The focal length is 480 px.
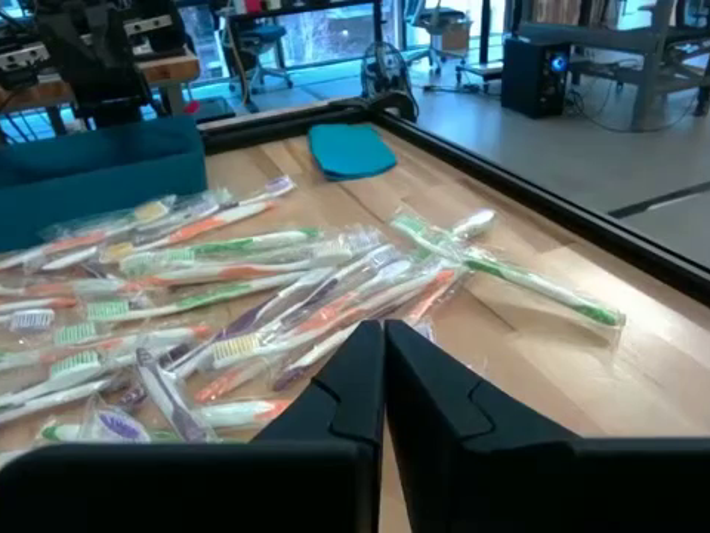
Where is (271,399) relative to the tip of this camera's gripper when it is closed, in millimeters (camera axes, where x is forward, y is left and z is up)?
(181, 59, -62)

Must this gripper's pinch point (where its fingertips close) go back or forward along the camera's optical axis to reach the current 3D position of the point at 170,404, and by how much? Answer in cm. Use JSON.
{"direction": "forward", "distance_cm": 15.9}

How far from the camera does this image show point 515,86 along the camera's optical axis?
11.500ft

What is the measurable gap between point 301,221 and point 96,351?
0.230 meters

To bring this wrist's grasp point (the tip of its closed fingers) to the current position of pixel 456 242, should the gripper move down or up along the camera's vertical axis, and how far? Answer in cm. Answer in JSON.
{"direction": "up", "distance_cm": 3.9}

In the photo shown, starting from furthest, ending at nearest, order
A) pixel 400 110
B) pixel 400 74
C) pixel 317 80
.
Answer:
pixel 317 80 → pixel 400 74 → pixel 400 110

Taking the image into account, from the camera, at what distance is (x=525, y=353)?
311 mm

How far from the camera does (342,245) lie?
439 millimetres

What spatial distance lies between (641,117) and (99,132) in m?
3.324

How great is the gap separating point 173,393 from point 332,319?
112 mm

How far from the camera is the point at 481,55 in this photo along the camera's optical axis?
4.315 m

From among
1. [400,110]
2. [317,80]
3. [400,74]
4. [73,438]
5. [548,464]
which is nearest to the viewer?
[548,464]

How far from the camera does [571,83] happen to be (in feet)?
11.518

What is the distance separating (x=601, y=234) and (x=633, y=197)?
2238 millimetres

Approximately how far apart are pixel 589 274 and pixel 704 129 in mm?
3365

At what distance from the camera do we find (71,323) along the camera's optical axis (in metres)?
0.372

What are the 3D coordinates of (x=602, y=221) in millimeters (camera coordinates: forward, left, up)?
(416, -212, 39)

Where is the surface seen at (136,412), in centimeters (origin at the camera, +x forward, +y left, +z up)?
(28.9, 13.2, -8.8)

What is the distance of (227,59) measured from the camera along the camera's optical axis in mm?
4549

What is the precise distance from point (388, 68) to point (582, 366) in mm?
3637

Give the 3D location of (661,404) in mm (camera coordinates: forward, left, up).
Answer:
(268, -170, -77)

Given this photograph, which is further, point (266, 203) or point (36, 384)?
point (266, 203)

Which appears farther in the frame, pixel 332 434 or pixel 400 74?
pixel 400 74

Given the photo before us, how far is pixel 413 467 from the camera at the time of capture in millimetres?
80

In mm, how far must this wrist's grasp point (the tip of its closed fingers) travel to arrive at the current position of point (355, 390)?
38

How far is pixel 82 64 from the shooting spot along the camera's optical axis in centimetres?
45.1
